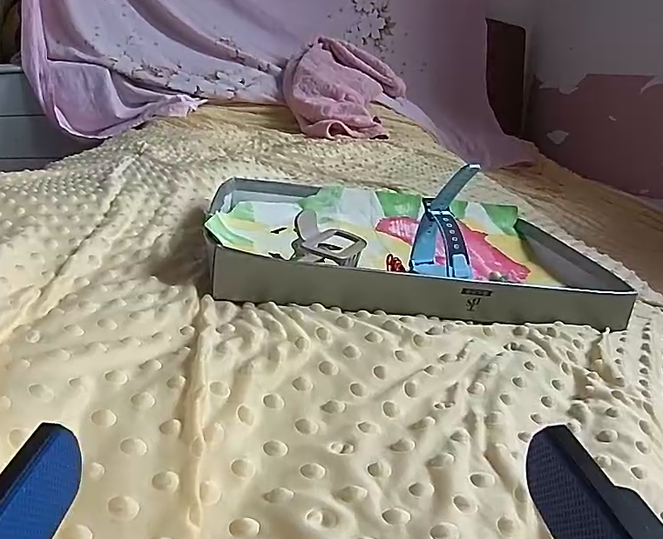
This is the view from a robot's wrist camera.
**Question:** What depth would a depth sensor at the camera report for the shallow grey tray located at <539, 303>?
**Answer:** 15.0 in

**Question:** Which is the far one, the dotted yellow blanket located at <224, 453> or point <88, 41>?
**Answer:** point <88, 41>

**Question:** What's the distance to the pink towel located at <337, 88> from the camera position?
**Answer:** 55.2 in

**Question:** Estimate the distance from the camera to point <71, 23>.
**Answer:** 52.2 in

**Question:** Point <347, 161> vs point <314, 253>: is the first one nearer the camera? (Y/N)
**Answer:** N

**Question:** How far is point <362, 208> from me, looking through this camera?
**Answer:** 23.0 in

